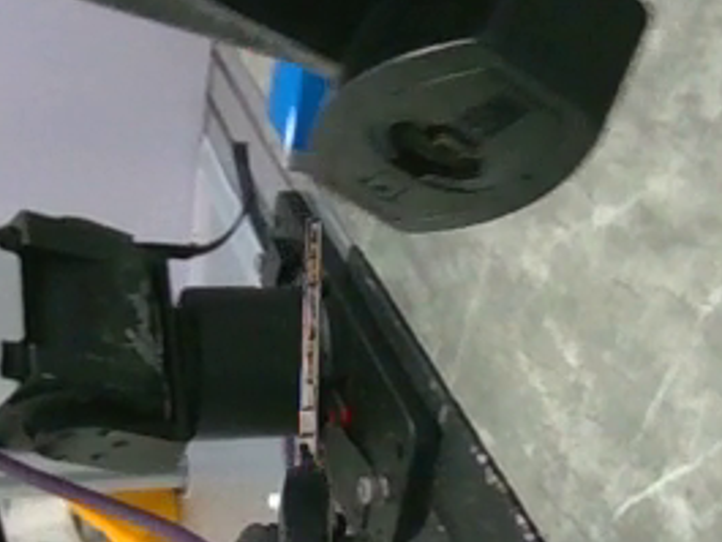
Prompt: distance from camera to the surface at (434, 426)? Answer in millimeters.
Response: 406 millimeters.

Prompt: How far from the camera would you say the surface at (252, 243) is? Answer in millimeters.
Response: 644 millimeters.

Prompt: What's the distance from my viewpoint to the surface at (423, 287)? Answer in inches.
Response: 16.7 inches.

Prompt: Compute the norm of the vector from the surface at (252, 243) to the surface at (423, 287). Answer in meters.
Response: 0.236 meters.

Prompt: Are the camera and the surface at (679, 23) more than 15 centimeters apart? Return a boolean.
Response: True

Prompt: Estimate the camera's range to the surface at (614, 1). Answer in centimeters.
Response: 13.8 centimeters.

